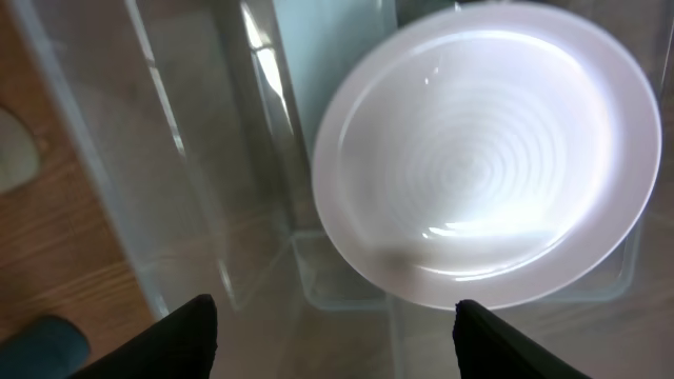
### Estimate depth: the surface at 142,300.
Roughly 33.3 centimetres from the viewpoint.

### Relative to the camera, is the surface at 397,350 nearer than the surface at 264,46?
no

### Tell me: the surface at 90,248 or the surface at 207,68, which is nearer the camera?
The surface at 207,68 sits closer.

